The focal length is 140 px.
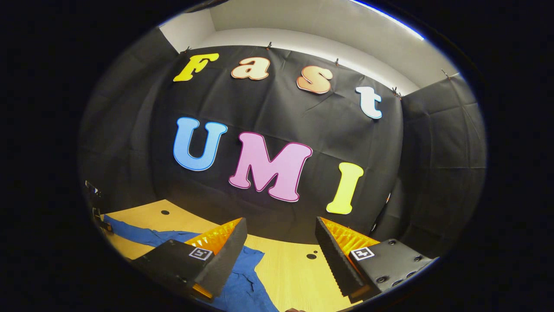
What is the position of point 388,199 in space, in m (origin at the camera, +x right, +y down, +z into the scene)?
(0.725, 0.296, 0.655)

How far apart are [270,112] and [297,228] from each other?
0.70 m

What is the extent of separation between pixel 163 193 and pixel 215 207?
428 mm

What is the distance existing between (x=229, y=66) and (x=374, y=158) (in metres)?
1.10

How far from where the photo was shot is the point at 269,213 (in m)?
0.65

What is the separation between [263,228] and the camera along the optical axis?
662mm

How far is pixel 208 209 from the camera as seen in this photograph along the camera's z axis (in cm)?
66.5

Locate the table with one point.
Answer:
(294, 277)

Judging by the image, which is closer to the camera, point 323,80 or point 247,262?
point 247,262

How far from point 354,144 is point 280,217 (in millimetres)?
583

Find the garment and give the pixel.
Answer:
[242,277]

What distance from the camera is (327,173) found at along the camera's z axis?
0.64 meters

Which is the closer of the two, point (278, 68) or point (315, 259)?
point (315, 259)

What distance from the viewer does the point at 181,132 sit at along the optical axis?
2.052 ft

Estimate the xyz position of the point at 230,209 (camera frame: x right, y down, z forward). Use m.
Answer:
(-0.253, 0.300, 0.656)

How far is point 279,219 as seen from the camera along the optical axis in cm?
65.0

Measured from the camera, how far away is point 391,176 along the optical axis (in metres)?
0.66

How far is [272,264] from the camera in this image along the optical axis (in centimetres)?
44.8

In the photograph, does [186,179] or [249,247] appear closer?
[249,247]
